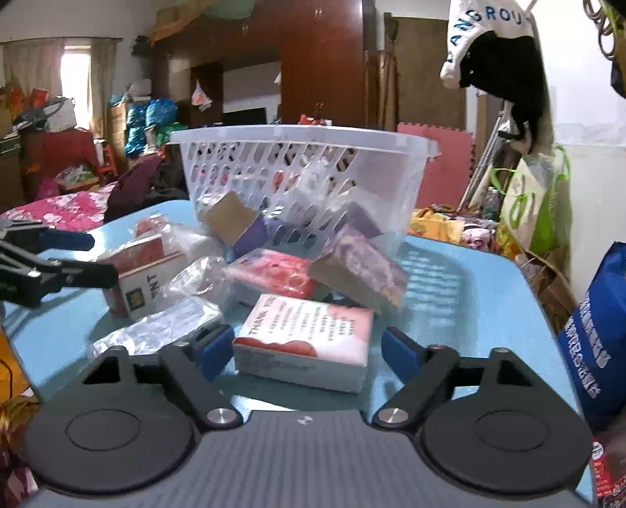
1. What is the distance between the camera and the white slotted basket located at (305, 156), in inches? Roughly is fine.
roughly 9 in
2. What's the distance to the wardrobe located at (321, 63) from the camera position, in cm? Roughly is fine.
roughly 209 cm
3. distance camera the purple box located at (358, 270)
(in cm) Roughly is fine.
roughly 19 cm
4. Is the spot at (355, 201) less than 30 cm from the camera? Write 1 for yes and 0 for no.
1
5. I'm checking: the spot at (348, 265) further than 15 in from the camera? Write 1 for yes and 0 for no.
0
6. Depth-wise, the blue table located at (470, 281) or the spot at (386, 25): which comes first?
the blue table located at (470, 281)
